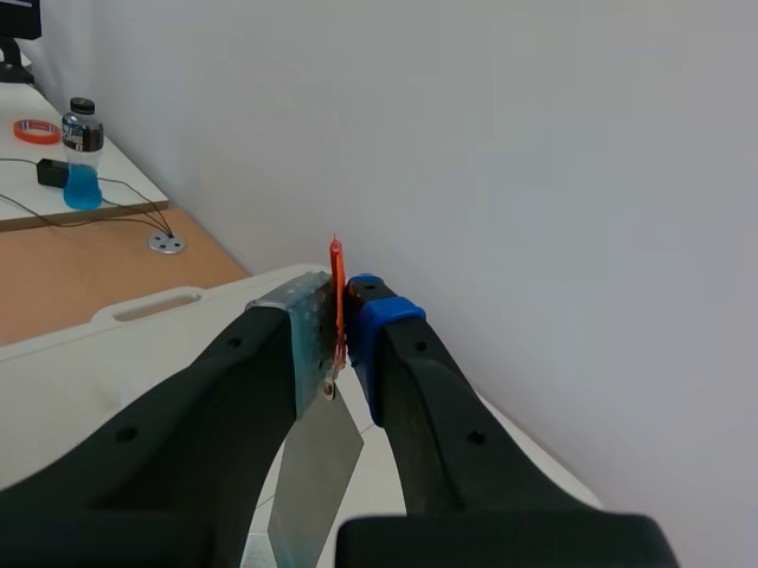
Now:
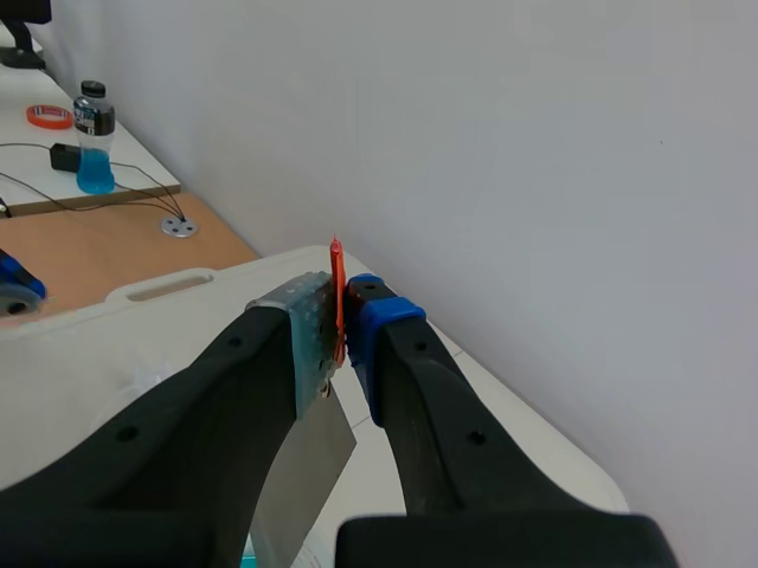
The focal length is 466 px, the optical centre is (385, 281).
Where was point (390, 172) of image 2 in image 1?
[378, 192]
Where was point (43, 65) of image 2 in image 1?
[31, 80]
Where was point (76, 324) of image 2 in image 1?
[61, 345]
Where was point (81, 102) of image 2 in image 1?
[69, 119]
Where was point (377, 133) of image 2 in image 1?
[365, 153]
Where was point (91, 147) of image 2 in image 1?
[79, 163]
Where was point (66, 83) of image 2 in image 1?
[55, 97]
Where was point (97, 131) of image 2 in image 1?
[85, 148]
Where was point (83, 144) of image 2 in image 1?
[71, 160]
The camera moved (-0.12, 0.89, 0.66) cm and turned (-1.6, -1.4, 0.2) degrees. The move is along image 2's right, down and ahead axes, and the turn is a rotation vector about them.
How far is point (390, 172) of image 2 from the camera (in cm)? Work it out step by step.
Match in image 1: (378, 192)
Lens distortion: small
Corrected for the turn = (378, 192) rotated by (1.6, 1.4, -0.2) degrees = (389, 178)
Parallax in y = 178 - 172 = 6 px, too small to triangulate
Estimated depth: about 73.0 cm
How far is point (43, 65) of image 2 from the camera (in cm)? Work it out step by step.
Match in image 1: (31, 80)
Lens distortion: small
Corrected for the turn = (31, 80) rotated by (1.6, 1.4, -0.2) degrees = (44, 69)
Parallax in y = 69 - 65 = 4 px, too small to triangulate
Estimated depth: about 133.6 cm
